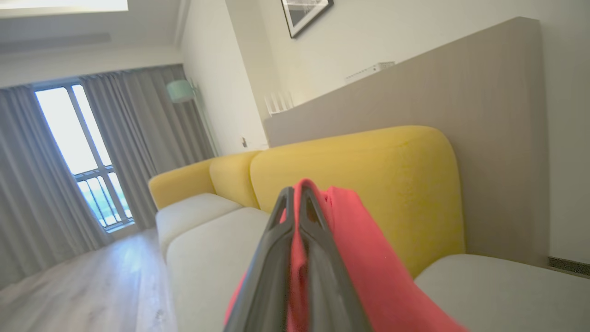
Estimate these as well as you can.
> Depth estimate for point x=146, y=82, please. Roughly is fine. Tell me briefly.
Looks like 3.0 meters.
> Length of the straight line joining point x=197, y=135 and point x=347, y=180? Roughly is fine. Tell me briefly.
Looks like 3.1 meters.
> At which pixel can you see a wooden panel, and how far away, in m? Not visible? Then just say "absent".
x=484, y=115, 0.6 meters
